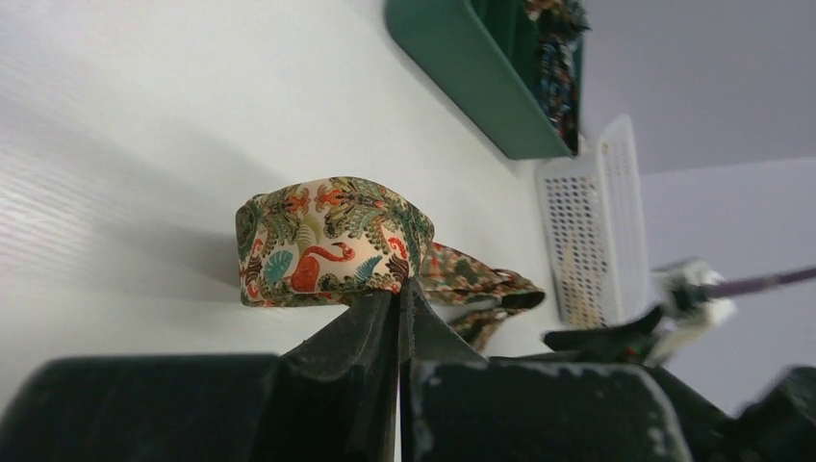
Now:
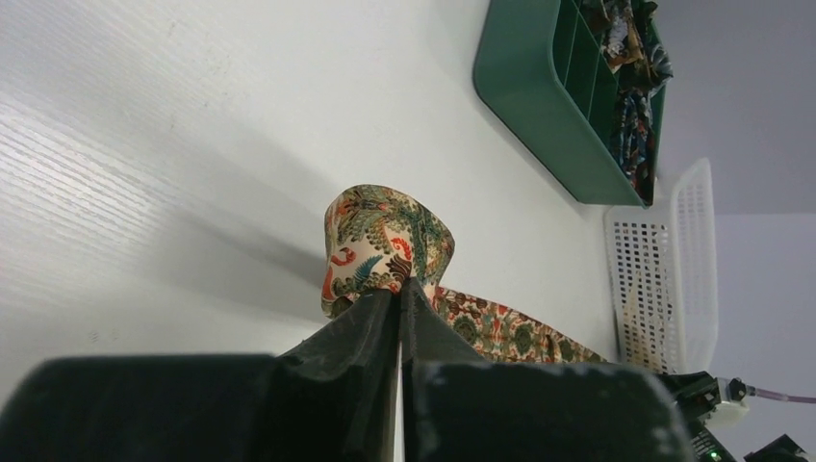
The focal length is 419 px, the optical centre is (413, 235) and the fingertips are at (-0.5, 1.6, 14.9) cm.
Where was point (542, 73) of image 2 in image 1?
[458, 12]
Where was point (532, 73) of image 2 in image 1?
[448, 11]
